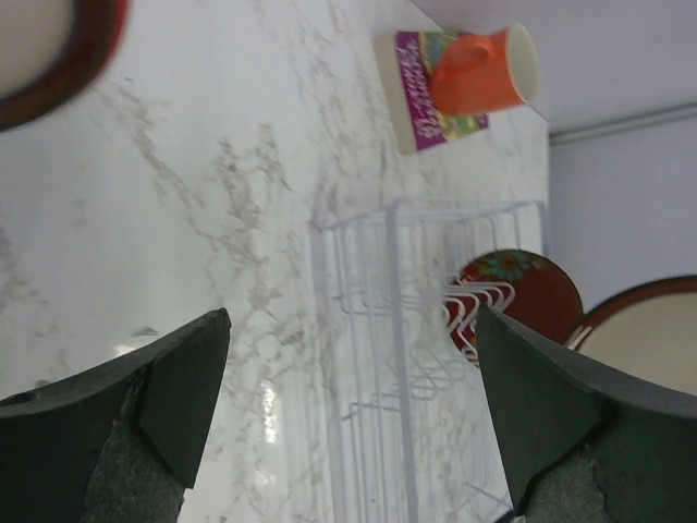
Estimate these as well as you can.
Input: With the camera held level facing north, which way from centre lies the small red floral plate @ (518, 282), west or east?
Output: East.
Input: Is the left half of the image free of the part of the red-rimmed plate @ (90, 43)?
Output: No.
